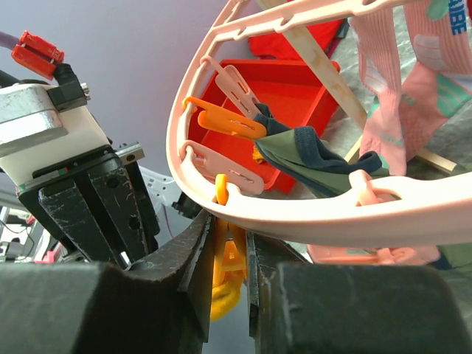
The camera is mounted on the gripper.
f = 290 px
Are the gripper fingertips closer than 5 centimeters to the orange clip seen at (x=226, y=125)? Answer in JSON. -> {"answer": false}
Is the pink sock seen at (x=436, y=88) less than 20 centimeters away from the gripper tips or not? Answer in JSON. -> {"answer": false}
